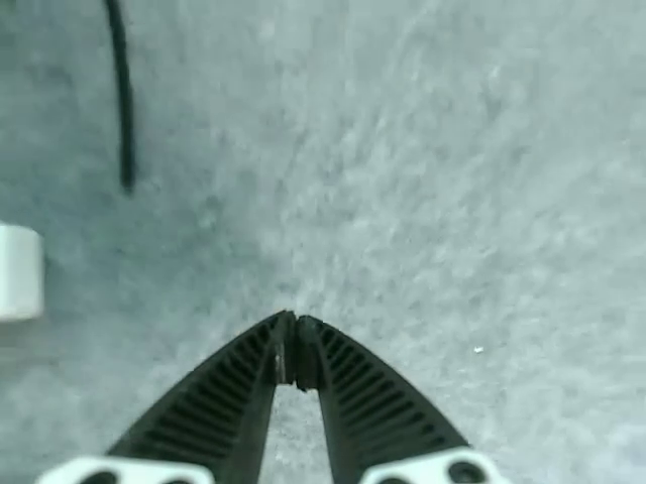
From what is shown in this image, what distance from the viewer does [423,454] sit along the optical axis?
7.9cm

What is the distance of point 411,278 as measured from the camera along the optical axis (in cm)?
15.8

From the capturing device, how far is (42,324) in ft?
0.489

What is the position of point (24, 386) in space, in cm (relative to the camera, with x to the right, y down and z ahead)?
(-10.1, 4.7, 14.9)

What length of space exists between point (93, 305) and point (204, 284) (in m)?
0.036

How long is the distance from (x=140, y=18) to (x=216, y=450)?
0.136 m

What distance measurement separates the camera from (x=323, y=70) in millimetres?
154

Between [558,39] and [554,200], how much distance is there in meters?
0.056

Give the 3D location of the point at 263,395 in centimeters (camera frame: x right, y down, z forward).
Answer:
(-1.6, 3.4, 10.2)

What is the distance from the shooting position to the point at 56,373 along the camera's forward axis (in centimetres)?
15.0

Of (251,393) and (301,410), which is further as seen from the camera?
(301,410)

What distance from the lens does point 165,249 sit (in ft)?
0.496

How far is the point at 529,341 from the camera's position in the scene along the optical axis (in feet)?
0.531

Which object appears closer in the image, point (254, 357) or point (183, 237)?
point (254, 357)

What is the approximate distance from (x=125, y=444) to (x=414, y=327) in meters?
0.102

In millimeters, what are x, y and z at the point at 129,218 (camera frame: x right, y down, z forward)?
(-67, -8, 150)

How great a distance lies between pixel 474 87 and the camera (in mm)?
158

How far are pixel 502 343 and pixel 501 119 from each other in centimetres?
7.8

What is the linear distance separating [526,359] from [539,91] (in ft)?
0.310

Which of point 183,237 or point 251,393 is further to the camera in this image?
point 183,237

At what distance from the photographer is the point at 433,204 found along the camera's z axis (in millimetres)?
157
